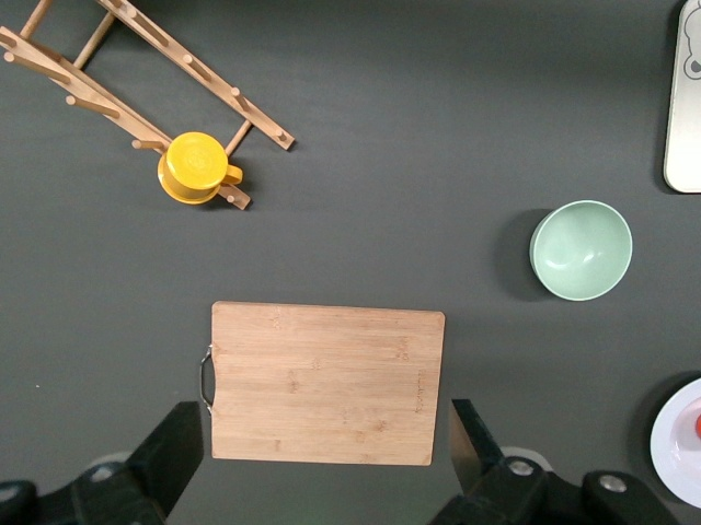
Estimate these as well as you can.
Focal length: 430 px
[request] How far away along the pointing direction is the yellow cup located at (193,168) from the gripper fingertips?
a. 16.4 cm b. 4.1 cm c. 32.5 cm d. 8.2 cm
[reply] c
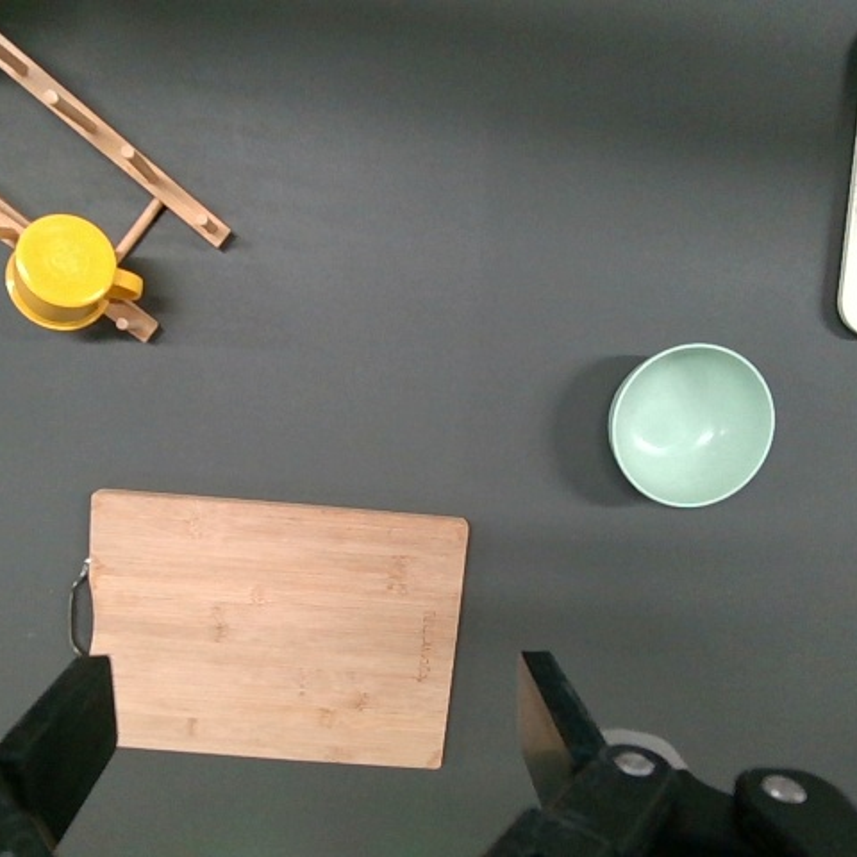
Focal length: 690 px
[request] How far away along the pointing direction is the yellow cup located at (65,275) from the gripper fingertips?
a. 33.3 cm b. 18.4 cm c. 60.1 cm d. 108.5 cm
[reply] a
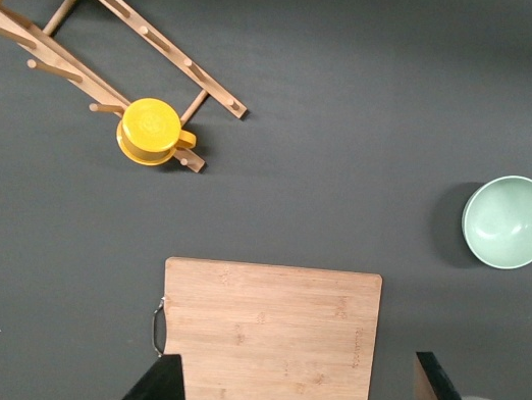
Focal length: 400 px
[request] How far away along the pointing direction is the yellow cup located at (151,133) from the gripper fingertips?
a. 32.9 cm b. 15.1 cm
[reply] a
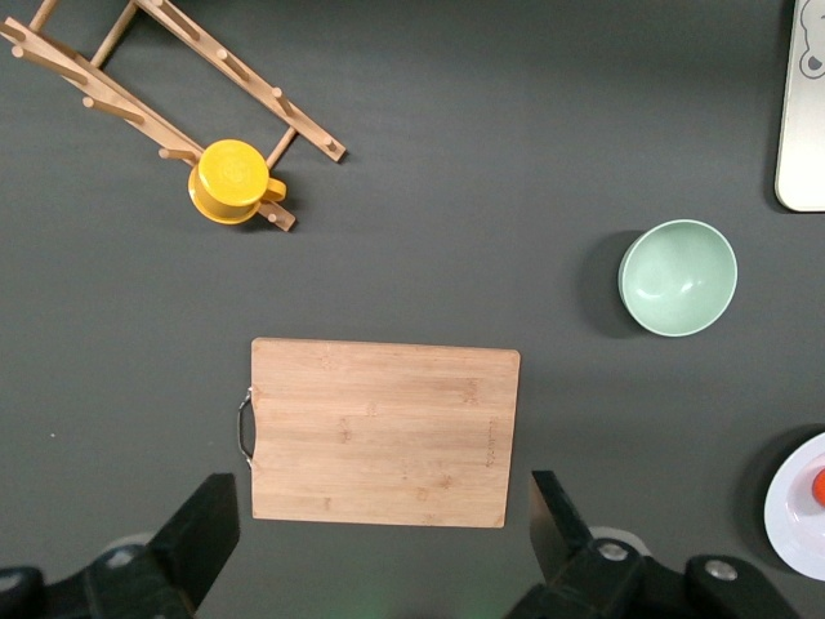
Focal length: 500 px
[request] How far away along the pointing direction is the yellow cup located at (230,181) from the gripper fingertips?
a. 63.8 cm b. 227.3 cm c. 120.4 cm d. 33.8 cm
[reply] d
